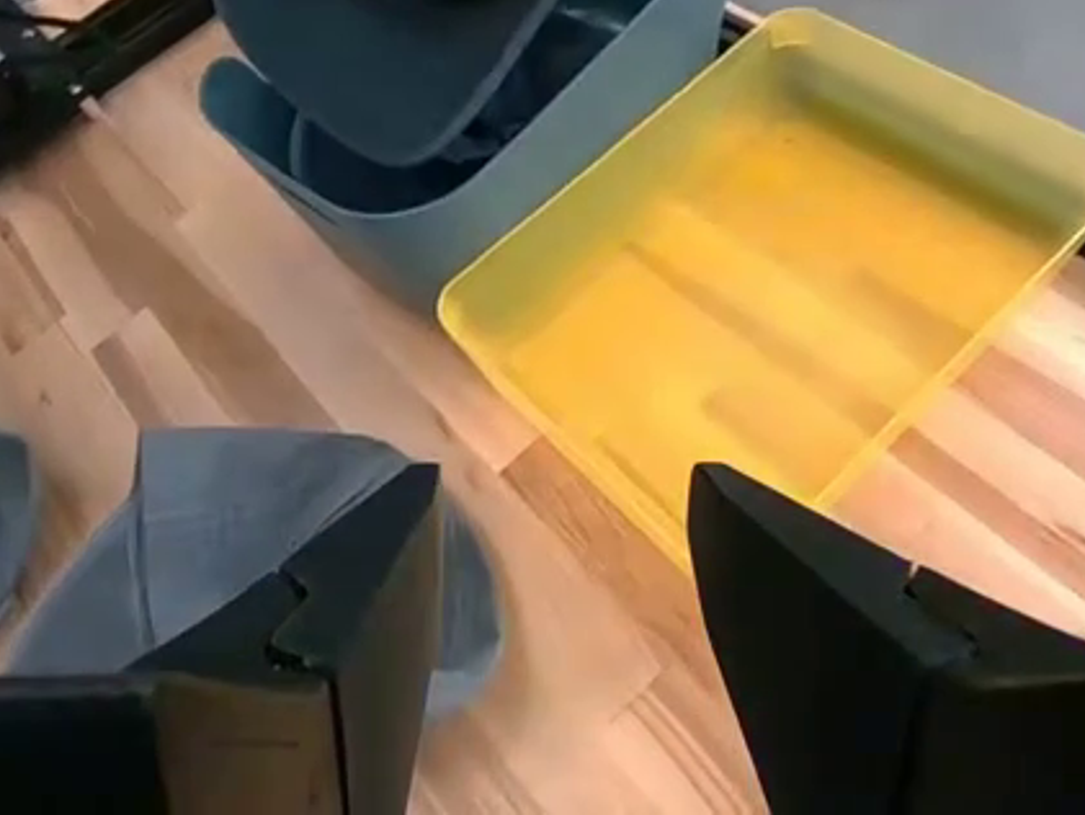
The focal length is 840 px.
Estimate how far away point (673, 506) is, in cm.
38.4
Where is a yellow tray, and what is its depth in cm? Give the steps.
Pixel: (792, 274)
Opposite edges: (570, 461), (962, 79)
Apparent span = sqrt((962 - 570)**2 + (461 - 79)**2) = 547 px
Actual span ~ 25.4 cm
Distance = focal length * actual span / apparent span = 840 * 25.4 / 547 = 39.0 cm
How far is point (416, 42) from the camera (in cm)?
34.5
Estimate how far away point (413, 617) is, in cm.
8.5
